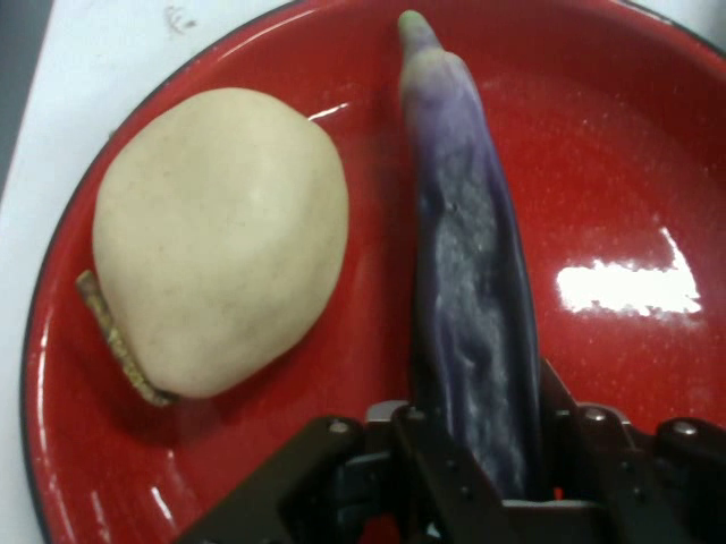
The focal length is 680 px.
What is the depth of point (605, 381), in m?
0.217
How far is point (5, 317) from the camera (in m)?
0.250
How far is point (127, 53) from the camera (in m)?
0.280
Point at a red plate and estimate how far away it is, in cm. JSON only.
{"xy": [634, 147], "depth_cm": 23.5}
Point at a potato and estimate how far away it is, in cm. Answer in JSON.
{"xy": [220, 238], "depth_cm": 17.9}
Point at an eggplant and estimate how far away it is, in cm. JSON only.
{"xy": [470, 285], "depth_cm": 17.5}
